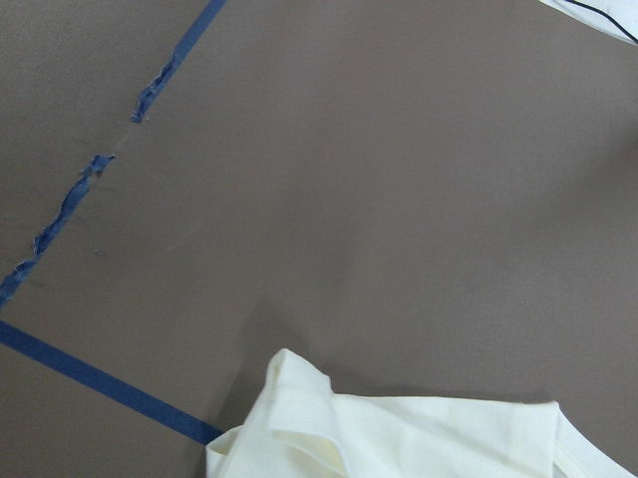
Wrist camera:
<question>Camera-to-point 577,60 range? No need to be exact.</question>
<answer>14 inches</answer>
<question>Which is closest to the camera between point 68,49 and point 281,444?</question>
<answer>point 281,444</answer>
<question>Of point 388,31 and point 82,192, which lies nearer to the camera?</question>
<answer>point 82,192</answer>
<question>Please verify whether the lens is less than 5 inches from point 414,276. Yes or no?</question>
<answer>no</answer>
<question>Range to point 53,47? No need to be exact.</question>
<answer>12 inches</answer>
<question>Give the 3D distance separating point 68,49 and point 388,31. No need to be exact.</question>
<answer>9 inches</answer>
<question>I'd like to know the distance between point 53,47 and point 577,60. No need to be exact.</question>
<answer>15 inches</answer>
